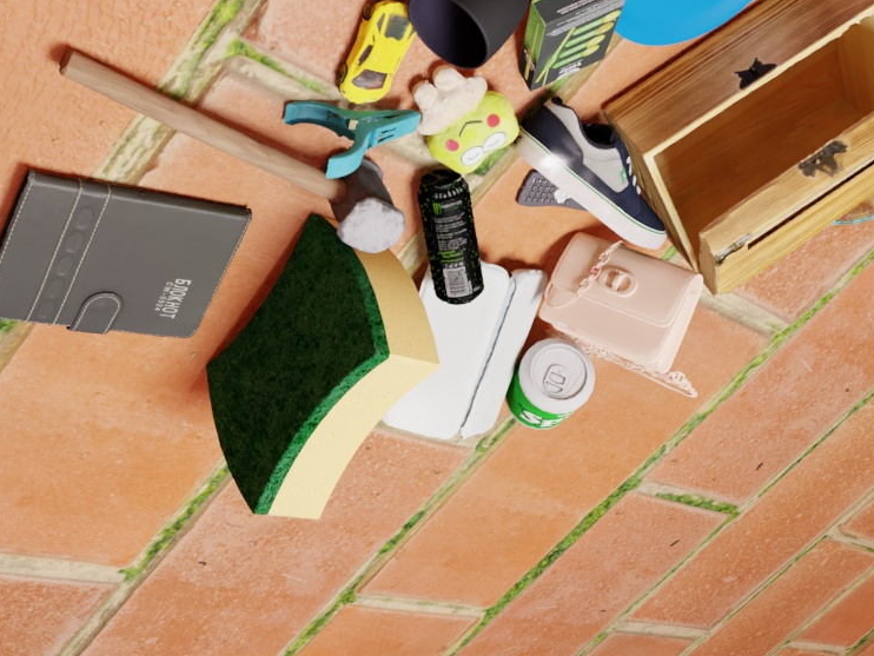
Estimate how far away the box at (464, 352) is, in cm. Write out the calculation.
Edge pixels: (489, 263), (440, 440)
Physical size across the view ~ 20.4 cm
Size in the image = sqrt((489 - 440)**2 + (440 - 263)**2) = 184 px
Focal length ~ 1080 px
Distance from the camera = focal length * physical size / size in the image = 1080 * 20.4 / 184 = 119.7 cm
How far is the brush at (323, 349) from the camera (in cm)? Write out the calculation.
Edge pixels: (398, 260), (241, 494)
Physical size across the view ~ 27.5 cm
Size in the image = sqrt((398 - 241)**2 + (494 - 260)**2) = 282 px
Distance from the camera = focal length * physical size / size in the image = 1080 * 27.5 / 282 = 105.3 cm
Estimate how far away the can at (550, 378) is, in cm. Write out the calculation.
Edge pixels: (548, 337), (548, 429)
Physical size across the view ~ 10.9 cm
Size in the image = 429 - 337 = 92 px
Distance from the camera = focal length * physical size / size in the image = 1080 * 10.9 / 92 = 128.0 cm
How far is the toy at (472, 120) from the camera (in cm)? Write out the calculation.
Edge pixels: (417, 83), (495, 160)
Physical size across the view ~ 10.4 cm
Size in the image = sqrt((495 - 417)**2 + (160 - 83)**2) = 110 px
Distance from the camera = focal length * physical size / size in the image = 1080 * 10.4 / 110 = 102.1 cm
